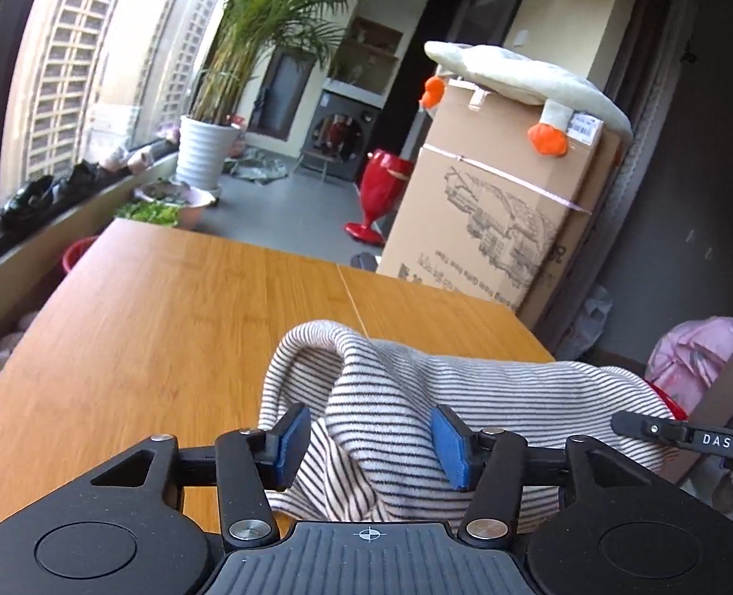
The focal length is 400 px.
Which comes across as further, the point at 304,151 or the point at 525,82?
the point at 304,151

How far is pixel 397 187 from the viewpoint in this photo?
2106 mm

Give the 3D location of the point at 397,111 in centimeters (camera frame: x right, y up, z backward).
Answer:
(30.8, 183.8, -367.4)

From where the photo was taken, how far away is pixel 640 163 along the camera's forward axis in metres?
1.154

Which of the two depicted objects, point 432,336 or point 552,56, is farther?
point 552,56

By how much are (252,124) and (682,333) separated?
12.440ft

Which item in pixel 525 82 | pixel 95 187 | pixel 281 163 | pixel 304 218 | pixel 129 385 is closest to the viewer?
pixel 129 385

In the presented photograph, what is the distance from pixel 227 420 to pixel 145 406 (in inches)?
1.92

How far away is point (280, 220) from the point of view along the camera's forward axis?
7.064 feet

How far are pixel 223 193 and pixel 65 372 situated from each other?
2239 mm

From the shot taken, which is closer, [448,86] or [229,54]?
[448,86]

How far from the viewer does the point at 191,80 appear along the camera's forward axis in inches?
84.84

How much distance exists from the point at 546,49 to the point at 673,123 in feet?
2.269

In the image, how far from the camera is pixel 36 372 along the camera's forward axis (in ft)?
0.571

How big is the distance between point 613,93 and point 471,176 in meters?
0.640

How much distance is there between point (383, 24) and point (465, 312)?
4.160m

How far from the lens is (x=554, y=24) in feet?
3.876

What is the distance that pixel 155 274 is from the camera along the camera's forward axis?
31.5cm

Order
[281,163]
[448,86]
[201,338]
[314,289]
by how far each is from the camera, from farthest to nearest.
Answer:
[281,163], [448,86], [314,289], [201,338]

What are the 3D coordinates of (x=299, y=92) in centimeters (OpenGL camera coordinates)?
(-64.8, 200.9, -352.3)

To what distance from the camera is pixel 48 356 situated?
0.619ft

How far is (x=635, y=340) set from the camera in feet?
6.521

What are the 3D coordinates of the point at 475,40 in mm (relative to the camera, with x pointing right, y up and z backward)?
(996, 2389, -3068)
